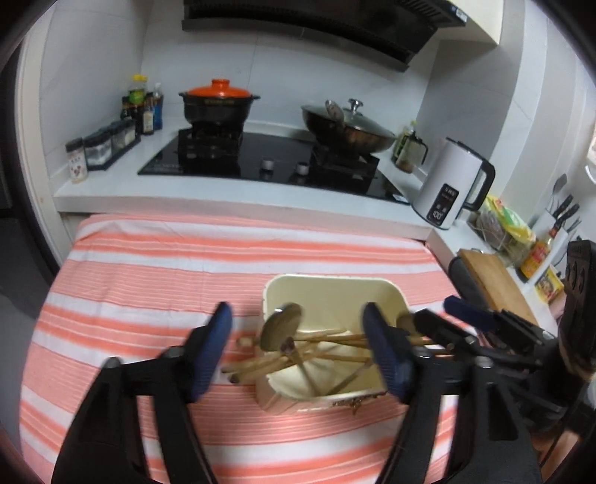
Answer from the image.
* **shallower of pixel [161, 333] and pixel [472, 238]:** Pixel [161, 333].
* **closest between pixel [361, 185] and pixel [290, 251]:** Pixel [290, 251].
* **depth of pixel [408, 392]:** 0.067 meters.
* **pixel [376, 89] distance from viewpoint:** 0.801 meters.
* **pixel [155, 225] to pixel [472, 238] straight line:** 0.874 meters.
* **distance pixel [161, 333] to pixel [290, 251]:** 0.275 meters.
